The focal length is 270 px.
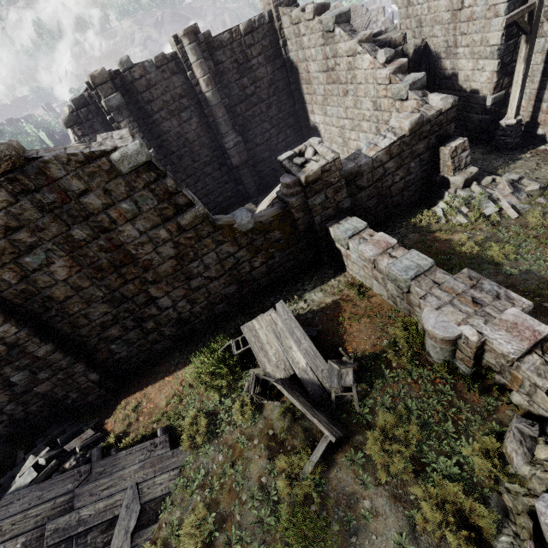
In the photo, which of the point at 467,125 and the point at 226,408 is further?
the point at 467,125

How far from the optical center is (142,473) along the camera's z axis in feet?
20.2

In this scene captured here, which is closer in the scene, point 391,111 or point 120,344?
point 120,344

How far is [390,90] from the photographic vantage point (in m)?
9.89

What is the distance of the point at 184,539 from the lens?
5.30m

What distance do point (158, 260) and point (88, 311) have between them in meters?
2.34

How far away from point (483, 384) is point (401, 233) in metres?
5.56

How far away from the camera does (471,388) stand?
5398mm

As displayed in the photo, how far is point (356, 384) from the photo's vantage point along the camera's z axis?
6.20m

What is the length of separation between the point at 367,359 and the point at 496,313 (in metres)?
2.74

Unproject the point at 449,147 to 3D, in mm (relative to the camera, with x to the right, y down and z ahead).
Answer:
(5876, -4238, 9195)

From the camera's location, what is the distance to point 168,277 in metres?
7.95

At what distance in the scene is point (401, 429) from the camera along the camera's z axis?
5.27 m

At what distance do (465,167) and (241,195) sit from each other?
11825mm

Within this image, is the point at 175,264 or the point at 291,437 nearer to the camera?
the point at 291,437

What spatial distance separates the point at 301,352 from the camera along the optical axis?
686cm

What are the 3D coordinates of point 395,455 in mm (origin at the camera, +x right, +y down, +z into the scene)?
(2182, 3261, 4934)

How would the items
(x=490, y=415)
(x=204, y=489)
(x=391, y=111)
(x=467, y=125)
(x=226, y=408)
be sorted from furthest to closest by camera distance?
1. (x=467, y=125)
2. (x=391, y=111)
3. (x=226, y=408)
4. (x=204, y=489)
5. (x=490, y=415)

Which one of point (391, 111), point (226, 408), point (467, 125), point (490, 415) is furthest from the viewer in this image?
point (467, 125)

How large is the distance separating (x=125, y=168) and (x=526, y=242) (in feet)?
33.9

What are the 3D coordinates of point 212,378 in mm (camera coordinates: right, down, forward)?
(-1730, 2964, 7742)

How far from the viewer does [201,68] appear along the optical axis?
1282 cm

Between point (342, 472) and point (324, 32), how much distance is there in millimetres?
14888
